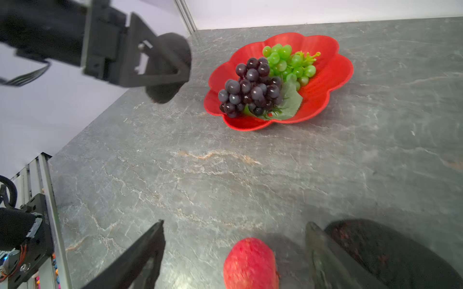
**Question:** what in-plane offset gets the end effector aligned with the red scalloped fruit bowl at [335, 67] in the wrist cam view
Answer in centimeters. A rough figure will do.
**Answer:** 17 centimeters to the right, 7 centimeters up

**Question:** How far must the end effector move forward until its tips are level with the red scalloped fruit bowl at [335, 67]? Answer in centimeters. A rough figure will do.
**Answer:** 22 centimeters

